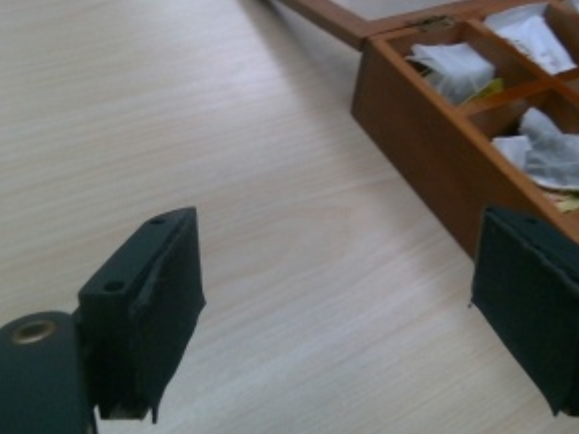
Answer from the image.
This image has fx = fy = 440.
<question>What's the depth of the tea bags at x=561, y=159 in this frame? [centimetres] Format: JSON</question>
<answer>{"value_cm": 17.6}</answer>
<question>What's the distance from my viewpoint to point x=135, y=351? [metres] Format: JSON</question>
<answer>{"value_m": 0.068}</answer>
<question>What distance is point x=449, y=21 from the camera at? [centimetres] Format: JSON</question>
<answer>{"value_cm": 23.1}</answer>
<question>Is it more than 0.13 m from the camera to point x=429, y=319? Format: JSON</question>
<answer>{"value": true}</answer>
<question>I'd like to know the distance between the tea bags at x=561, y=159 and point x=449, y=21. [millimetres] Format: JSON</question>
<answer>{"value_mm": 103}</answer>
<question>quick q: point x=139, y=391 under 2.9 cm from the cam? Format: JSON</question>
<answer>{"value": false}</answer>
